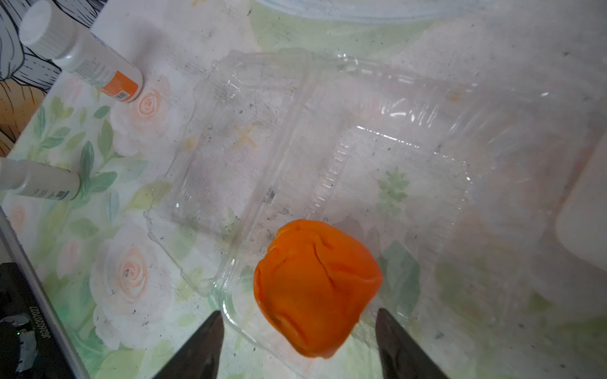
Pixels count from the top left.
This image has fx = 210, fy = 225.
Is the gripper going to be short of the bottle at (55, 37) even after moving 10 centimetres in the direction it points? (yes/no) Yes
remaining gripper advance to the container at (435, 166)? In cm, please. No need to be exact. 9 centimetres from the fingertips.
to point at the container at (435, 166) how must the gripper move in left right and up down
In cm, please. No need to be exact. That's 10 centimetres to the right and 4 centimetres up.
If I want the jaws centered on the bottle at (55, 37) vertically in the wrist view, how far up or down do I go? In cm, please. No need to be exact. Go 12 centimetres up.
hmm, the bottle at (55, 37)... left of my hand or right? Hmm, left.
